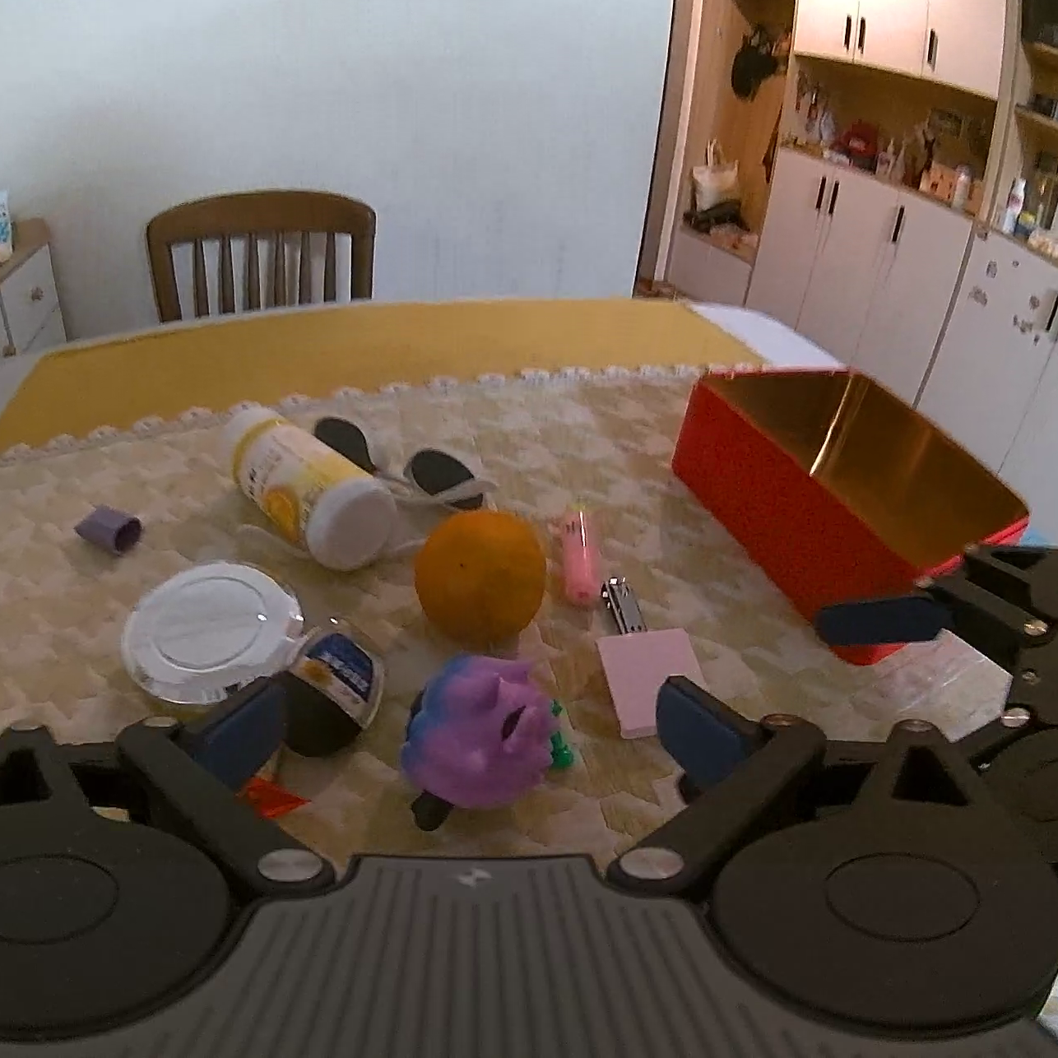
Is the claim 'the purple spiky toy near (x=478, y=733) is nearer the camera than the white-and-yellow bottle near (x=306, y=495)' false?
No
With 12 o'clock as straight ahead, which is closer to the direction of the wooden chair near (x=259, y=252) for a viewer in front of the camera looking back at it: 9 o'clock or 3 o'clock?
3 o'clock
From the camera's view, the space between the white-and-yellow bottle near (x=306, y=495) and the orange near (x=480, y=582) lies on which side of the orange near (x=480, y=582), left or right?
Left
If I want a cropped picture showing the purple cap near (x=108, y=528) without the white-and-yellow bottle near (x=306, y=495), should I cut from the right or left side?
Right
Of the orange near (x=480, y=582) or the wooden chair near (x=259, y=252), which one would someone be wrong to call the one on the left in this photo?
The orange
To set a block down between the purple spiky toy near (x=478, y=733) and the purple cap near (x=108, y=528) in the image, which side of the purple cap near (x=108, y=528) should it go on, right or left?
Right
